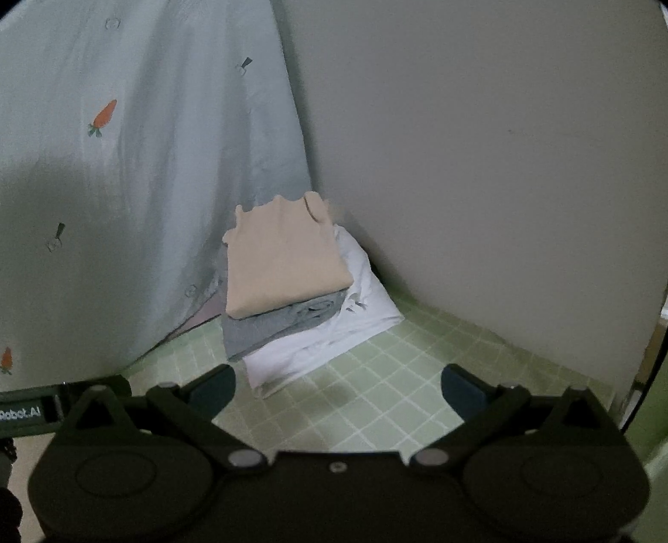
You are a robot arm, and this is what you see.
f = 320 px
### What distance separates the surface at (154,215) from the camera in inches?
19.7

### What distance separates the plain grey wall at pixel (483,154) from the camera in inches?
12.6

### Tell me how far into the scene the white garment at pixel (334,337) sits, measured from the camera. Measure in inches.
18.2

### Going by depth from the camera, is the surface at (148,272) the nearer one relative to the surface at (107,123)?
no

